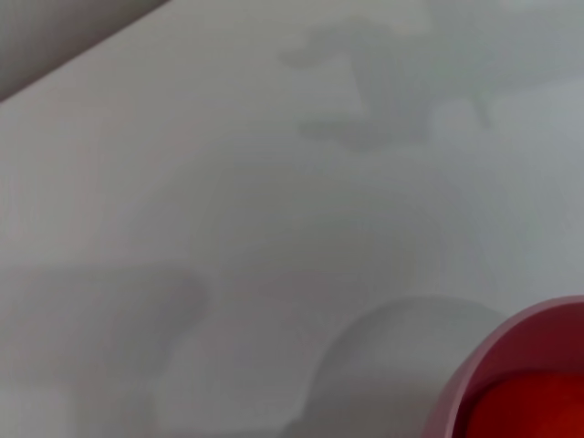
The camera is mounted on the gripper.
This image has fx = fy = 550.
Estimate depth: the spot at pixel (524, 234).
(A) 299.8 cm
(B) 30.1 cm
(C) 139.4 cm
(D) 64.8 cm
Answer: B
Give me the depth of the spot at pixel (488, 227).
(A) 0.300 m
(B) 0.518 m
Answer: A
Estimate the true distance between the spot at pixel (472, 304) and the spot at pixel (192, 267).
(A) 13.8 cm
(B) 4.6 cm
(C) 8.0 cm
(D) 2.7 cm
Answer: A
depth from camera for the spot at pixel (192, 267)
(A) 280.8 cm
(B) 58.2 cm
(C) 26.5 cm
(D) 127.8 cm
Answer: C
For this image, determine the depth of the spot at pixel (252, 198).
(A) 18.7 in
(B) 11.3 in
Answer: B
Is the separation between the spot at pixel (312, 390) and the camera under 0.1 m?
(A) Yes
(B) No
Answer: B
